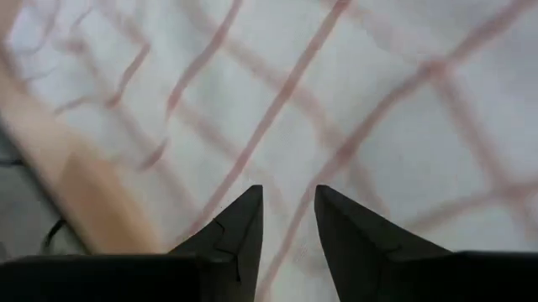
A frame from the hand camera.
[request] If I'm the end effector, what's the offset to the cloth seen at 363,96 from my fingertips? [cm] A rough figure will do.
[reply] right 4 cm, up 3 cm and forward 5 cm
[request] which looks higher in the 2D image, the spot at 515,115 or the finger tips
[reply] the spot at 515,115
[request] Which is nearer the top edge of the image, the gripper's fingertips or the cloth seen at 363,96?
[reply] the cloth seen at 363,96
